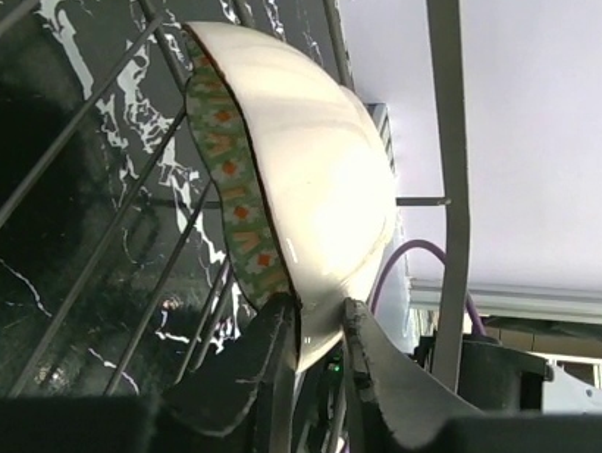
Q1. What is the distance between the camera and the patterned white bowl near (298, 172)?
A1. Maybe 5.1 inches.

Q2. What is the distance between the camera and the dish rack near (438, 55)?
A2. Maybe 7.2 inches.

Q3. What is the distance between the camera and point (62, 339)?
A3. Maybe 7.3 inches.

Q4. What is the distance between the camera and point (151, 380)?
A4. Maybe 9.1 inches.

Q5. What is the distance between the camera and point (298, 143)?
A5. Maybe 5.2 inches.

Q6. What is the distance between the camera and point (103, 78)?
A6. Maybe 7.8 inches.

